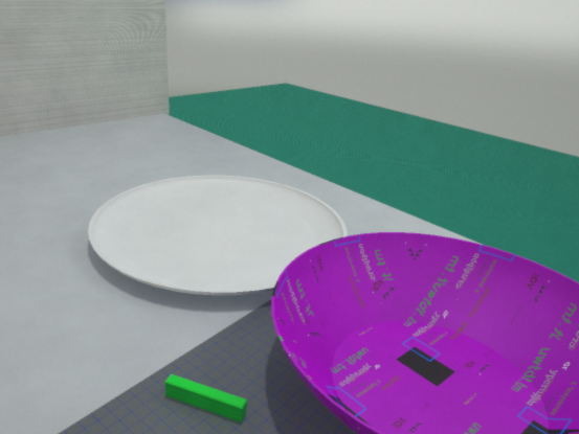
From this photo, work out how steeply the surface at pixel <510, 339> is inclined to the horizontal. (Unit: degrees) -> 45
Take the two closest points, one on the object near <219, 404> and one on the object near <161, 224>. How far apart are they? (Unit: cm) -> 9.1
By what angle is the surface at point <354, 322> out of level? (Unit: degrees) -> 44
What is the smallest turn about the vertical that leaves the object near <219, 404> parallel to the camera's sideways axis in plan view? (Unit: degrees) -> 17
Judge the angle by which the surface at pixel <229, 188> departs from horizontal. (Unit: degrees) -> 21
